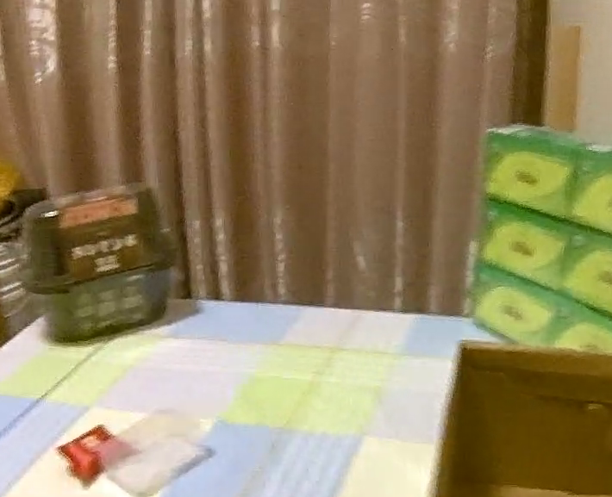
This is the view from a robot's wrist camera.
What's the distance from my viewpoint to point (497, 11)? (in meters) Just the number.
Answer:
1.370
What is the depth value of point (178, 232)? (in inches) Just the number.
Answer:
65.9
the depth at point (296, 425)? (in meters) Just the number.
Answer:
0.570
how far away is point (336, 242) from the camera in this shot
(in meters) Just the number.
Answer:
1.678
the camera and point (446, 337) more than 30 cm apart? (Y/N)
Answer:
Y
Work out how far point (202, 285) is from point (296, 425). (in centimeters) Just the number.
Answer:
116.1
